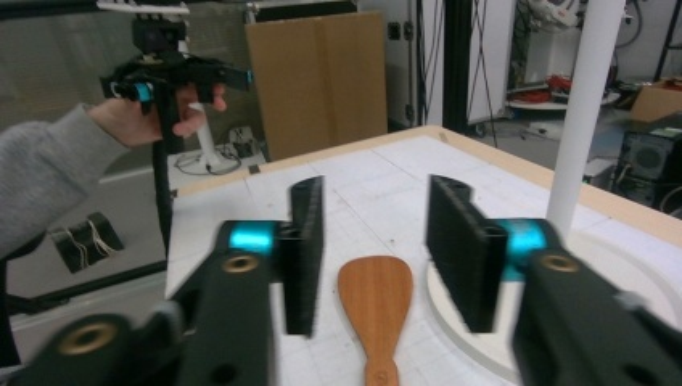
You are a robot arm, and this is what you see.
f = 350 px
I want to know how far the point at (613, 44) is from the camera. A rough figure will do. 22 centimetres, roughly.
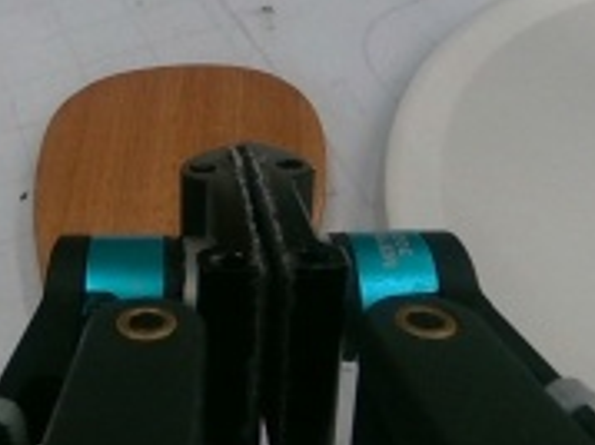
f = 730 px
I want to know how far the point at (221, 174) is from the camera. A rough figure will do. 9 centimetres, roughly.
